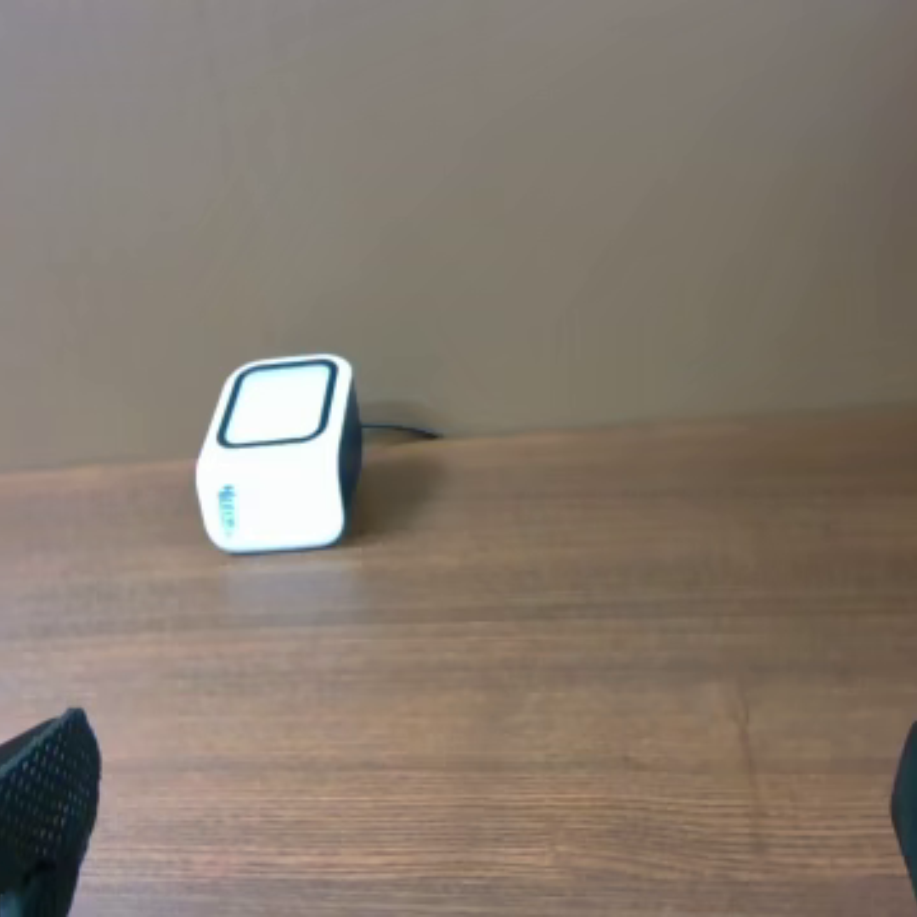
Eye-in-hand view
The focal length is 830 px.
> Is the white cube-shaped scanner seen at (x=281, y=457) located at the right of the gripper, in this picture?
No
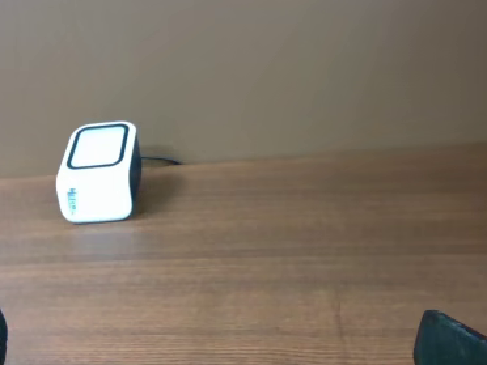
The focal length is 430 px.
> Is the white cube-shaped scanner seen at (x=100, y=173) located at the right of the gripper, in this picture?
No
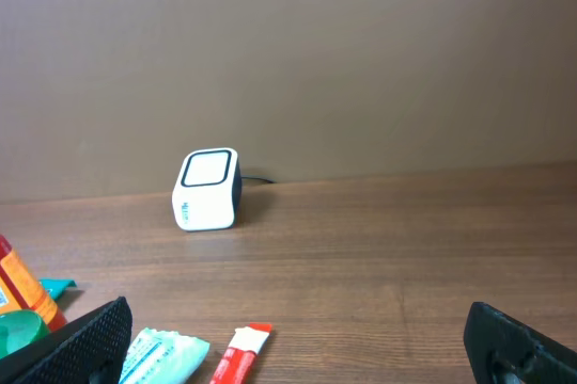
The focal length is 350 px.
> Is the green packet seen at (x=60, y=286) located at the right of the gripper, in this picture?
No
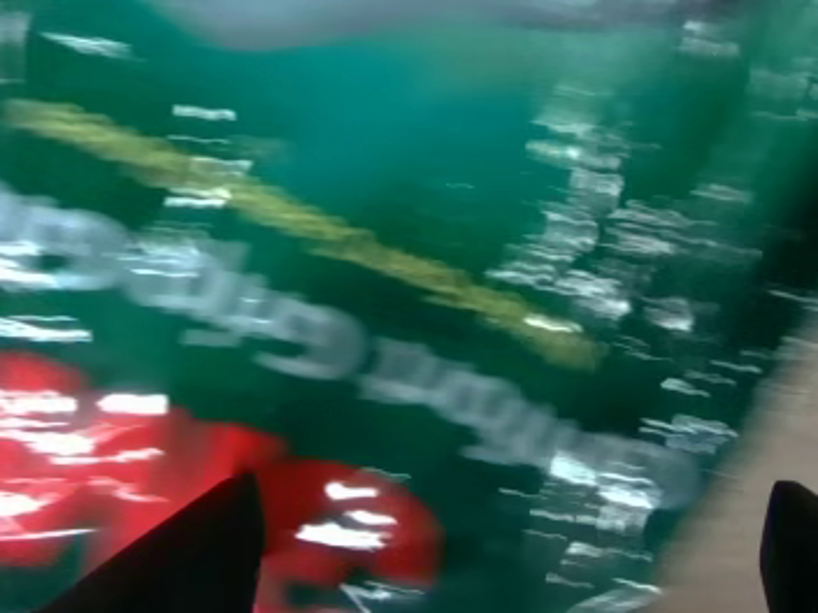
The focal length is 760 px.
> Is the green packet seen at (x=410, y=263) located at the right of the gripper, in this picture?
No
